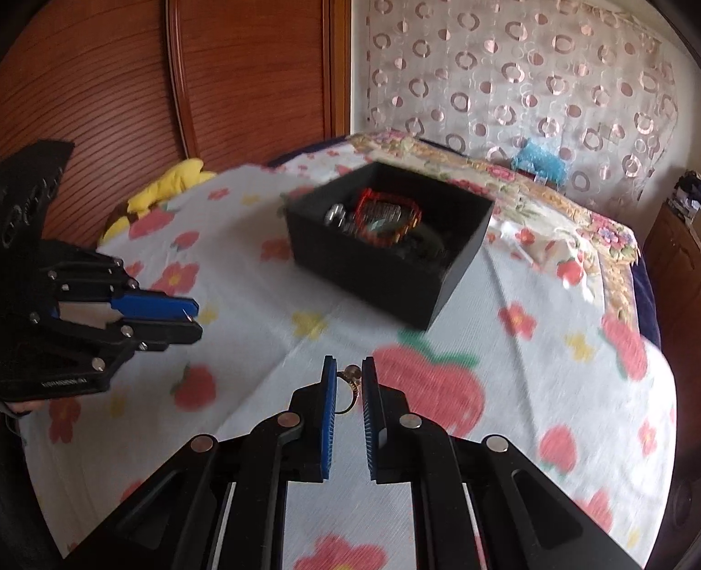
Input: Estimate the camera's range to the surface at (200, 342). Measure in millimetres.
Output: 180mm or so.
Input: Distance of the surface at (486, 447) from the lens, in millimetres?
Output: It's roughly 61mm from the lens.
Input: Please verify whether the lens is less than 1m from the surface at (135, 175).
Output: yes
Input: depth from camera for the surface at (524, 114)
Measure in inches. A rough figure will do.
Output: 52in, roughly.
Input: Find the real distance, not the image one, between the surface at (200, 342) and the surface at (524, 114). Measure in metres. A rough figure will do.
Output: Roughly 2.05m in a straight line.
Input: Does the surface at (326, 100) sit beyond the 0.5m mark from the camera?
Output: yes
